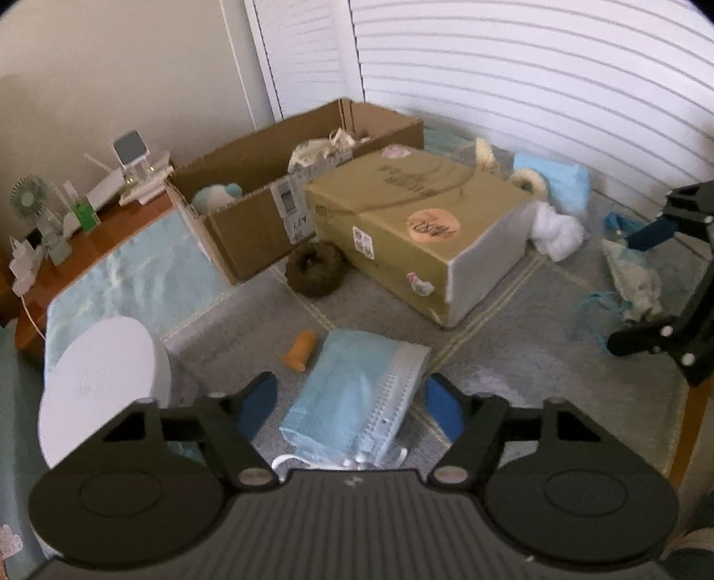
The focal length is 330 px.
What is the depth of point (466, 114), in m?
0.380
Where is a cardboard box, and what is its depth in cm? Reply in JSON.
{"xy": [437, 230], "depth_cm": 17.1}
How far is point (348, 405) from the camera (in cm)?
14.5
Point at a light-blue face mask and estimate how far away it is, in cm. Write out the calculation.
Location: (346, 417)
Edge pixels: (303, 387), (398, 429)
Size in the image = √((398 − 303)² + (429 − 387)²) = 104 px
Physical size ≈ 4.8 cm
Distance = focal length × physical size / size in the image = 330 × 4.8 / 104 = 15.2 cm
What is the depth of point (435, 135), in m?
0.391
